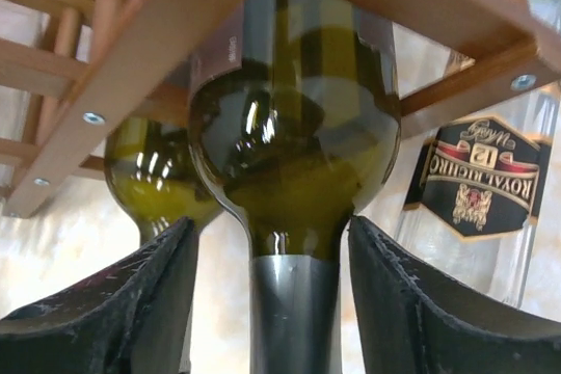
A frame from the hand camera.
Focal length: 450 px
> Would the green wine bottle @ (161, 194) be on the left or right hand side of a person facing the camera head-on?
right
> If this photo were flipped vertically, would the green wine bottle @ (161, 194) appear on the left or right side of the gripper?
left
